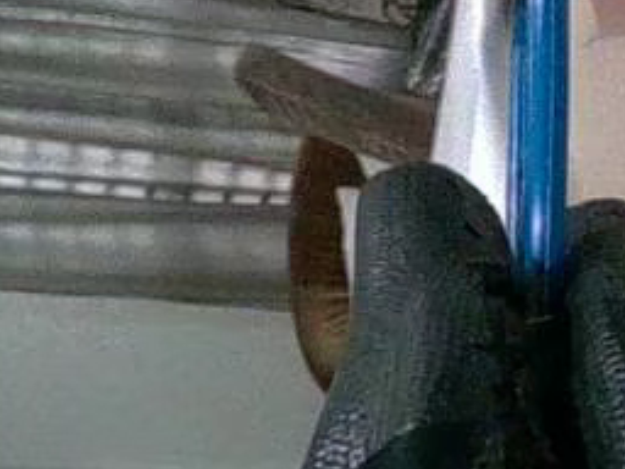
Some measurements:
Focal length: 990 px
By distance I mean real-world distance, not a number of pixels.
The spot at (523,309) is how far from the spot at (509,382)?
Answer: 1.3 centimeters
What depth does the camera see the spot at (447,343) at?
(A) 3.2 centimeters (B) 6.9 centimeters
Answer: (B)
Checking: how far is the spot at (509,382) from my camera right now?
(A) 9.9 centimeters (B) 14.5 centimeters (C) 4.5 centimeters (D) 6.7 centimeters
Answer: (D)
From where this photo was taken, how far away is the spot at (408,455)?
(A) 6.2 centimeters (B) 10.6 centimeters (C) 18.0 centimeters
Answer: (A)
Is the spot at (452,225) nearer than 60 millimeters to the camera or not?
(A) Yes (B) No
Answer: (B)
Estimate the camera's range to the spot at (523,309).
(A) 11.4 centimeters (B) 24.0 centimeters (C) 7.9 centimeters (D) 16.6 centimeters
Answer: (C)
